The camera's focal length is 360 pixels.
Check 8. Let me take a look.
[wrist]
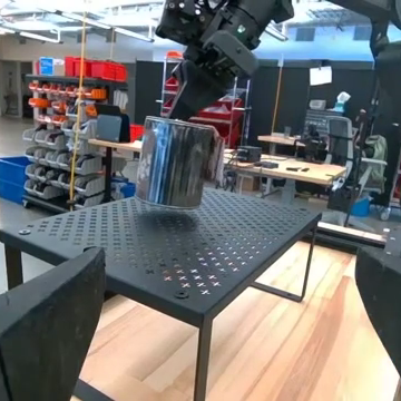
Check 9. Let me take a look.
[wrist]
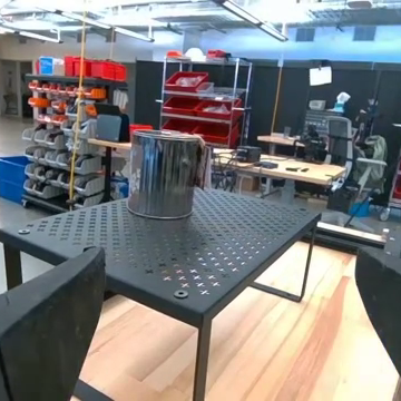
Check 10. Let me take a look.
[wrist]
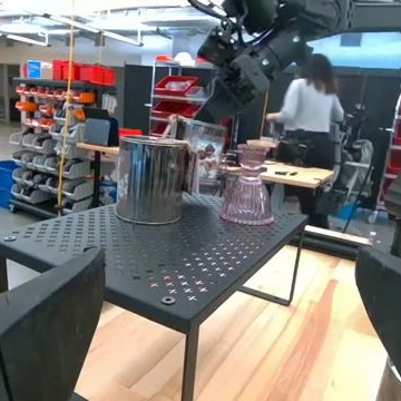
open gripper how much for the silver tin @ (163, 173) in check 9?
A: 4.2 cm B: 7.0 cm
B: 7.0 cm
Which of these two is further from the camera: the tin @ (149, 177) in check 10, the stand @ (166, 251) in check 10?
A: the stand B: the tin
B: the tin
